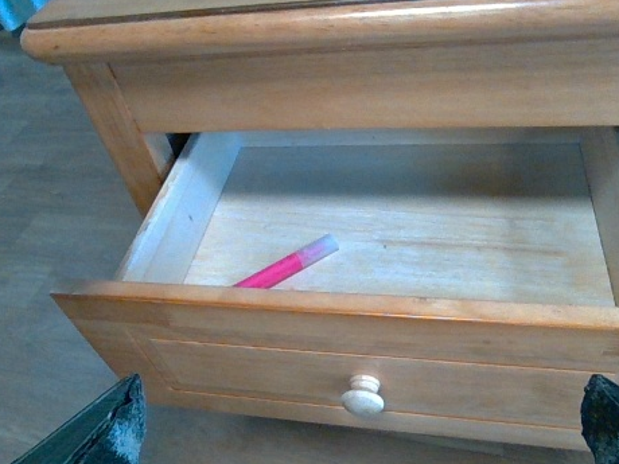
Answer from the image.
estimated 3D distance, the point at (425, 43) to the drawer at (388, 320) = 6.5 in
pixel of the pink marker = (284, 264)
